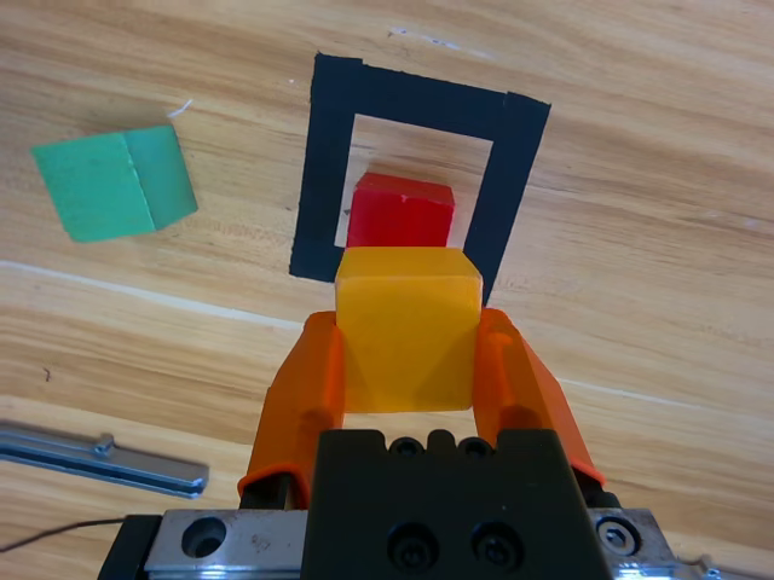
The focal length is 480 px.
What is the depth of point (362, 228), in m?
0.188
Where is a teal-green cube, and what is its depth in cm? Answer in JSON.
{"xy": [115, 181], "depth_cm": 18.7}
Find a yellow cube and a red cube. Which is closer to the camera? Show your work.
Yellow cube: at (405, 338), depth: about 13.1 cm
Red cube: at (400, 212), depth: about 18.4 cm
Compare the depths: 13.1 < 18.4
Closer to the camera: yellow cube
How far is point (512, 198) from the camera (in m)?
0.219
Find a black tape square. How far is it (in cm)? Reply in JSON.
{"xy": [323, 170], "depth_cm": 22.0}
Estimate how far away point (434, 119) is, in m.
0.207
